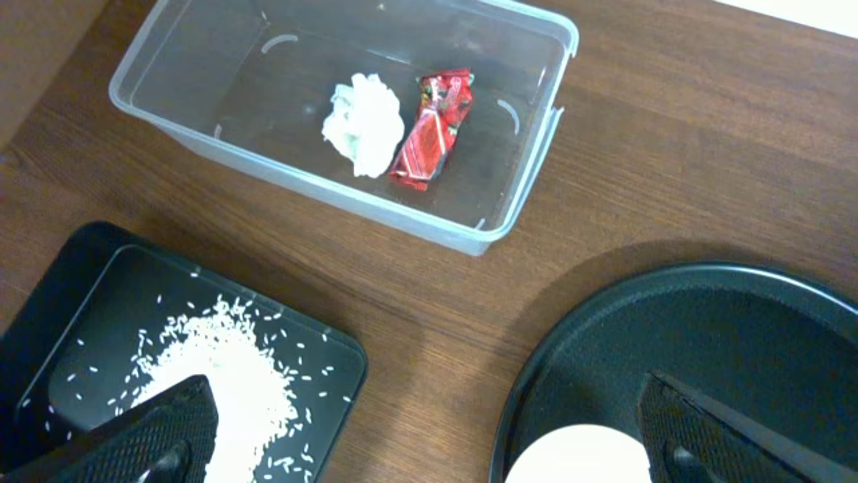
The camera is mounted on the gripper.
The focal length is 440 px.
In the end effector's frame, what displacement reaches the tissue?
Left by 5.7 centimeters, up by 0.1 centimeters, forward by 30.9 centimeters.
What is the lateral distance, with direction, from the gripper tips to the shallow black tray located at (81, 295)?
Left by 30.1 centimeters.
What forward distance along the tool axis separates the fingertips from the shallow black tray?
24.2 centimeters.
Still short of the red wrapper after the jaws advance 20 centimeters straight ahead?
Yes.
